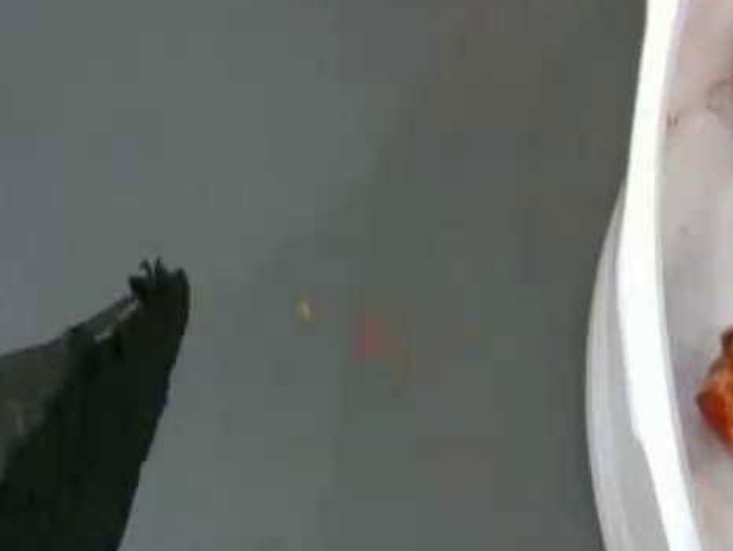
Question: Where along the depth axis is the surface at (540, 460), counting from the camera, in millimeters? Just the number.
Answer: 201

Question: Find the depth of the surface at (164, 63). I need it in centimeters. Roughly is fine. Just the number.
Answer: 22

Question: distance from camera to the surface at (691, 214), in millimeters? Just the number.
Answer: 219

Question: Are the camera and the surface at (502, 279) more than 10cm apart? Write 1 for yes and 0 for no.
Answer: 1

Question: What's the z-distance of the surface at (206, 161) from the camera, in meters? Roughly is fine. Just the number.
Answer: 0.22

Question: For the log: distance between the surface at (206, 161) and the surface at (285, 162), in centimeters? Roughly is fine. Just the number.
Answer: 2

